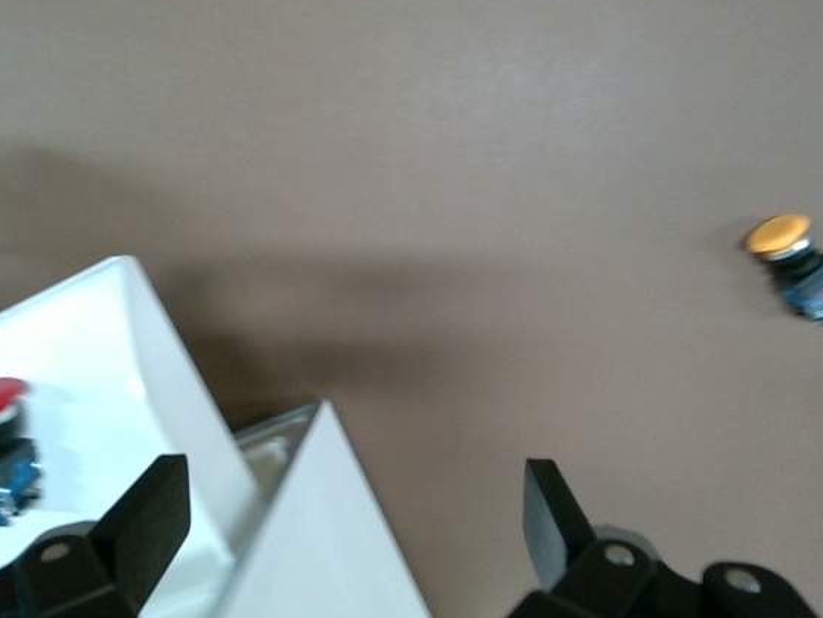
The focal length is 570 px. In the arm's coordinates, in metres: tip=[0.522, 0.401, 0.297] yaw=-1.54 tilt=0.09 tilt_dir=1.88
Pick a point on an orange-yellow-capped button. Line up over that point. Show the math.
Orange-yellow-capped button: at (777, 232)
Spot straight below the gripper: (413, 287)
Gap right in the picture ≈ 0.267 m
Gap up in the picture ≈ 0.044 m
Picture right, in the arm's axes = (cos(yaw), sin(yaw)) = (cos(-1.54), sin(-1.54)) = (0.031, -1.000)
Picture up, in the arm's axes = (-sin(yaw), cos(yaw)) = (1.000, 0.031)
Move = gap right × picture right + gap up × picture up = 0.267 × (0.031, -1.000) + 0.044 × (1.000, 0.031) = (0.052, -0.266) m
Goal = tip + move = (0.522, 0.401) + (0.052, -0.266) = (0.574, 0.135) m
Distance to move = √(0.052² + (-0.266)²) = 0.271 m
Lined up to begin with (within 0.02 m)? 0.271 ≥ 0.02, so no
